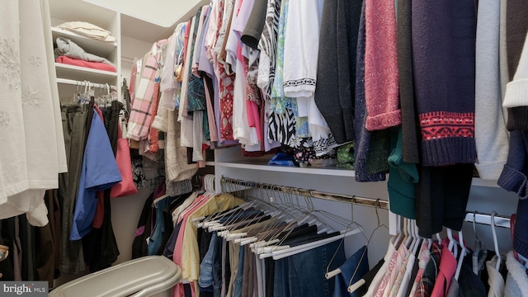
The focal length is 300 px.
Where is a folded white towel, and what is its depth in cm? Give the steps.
Pixel: (88, 30)
Edge pixels: (58, 25), (115, 38)
Size in pixels = sqrt((115 - 58)^2 + (38 - 25)^2) = 58 px
Physical size ≈ 31.9 cm
Depth = focal length * physical size / size in pixels = 300 * 31.9 / 58 = 165.0 cm
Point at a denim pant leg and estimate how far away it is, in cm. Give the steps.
Pixel: (73, 186)
Edge pixels: (68, 271), (75, 106)
Size in pixels = sqrt((75 - 68)^2 + (271 - 106)^2) = 165 px
Physical size ≈ 80.5 cm
Depth = focal length * physical size / size in pixels = 300 * 80.5 / 165 = 146.4 cm
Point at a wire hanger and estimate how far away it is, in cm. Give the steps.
Pixel: (362, 280)
Edge pixels: (351, 293), (379, 200)
Size in pixels = sqrt((379 - 351)^2 + (293 - 200)^2) = 97 px
Physical size ≈ 27.6 cm
Depth = focal length * physical size / size in pixels = 300 * 27.6 / 97 = 85.4 cm
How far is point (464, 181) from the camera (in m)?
0.747
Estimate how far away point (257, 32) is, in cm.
95.4
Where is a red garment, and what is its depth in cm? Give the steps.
Pixel: (86, 63)
Edge pixels: (57, 58), (115, 68)
Size in pixels = sqrt((115 - 57)^2 + (68 - 58)^2) = 59 px
Physical size ≈ 31.7 cm
Depth = focal length * physical size / size in pixels = 300 * 31.7 / 59 = 161.2 cm
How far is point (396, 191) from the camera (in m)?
0.783
